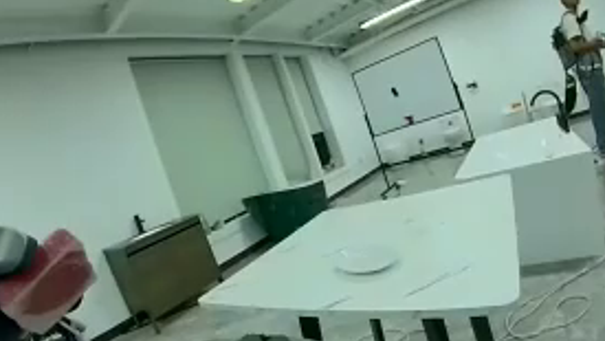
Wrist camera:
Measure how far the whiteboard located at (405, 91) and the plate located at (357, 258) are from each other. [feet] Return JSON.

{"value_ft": 12.7}

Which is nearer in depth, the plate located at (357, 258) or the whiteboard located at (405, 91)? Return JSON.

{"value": "plate"}

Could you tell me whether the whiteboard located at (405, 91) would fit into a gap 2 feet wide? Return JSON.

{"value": false}

